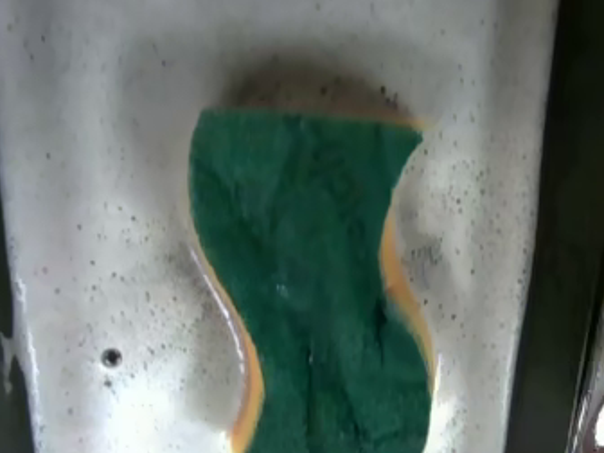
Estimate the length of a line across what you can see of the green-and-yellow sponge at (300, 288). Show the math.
Actual size ~ 6.0 cm
Opposite edges: (218, 293), (405, 282)
Size in the image = sqrt((405 - 218)**2 + (293 - 282)**2) = 187 px
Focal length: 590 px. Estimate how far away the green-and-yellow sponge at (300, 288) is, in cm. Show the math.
Distance = focal length * actual size / size in the image = 590 * 6.0 / 187 = 18.9 cm
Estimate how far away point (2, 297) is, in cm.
18.2
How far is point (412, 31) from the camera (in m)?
0.18
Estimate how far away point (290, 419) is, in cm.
18.9
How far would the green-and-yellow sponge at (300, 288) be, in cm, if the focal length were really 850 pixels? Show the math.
Distance = focal length * actual size / size in the image = 850 * 6.0 / 187 = 27.3 cm
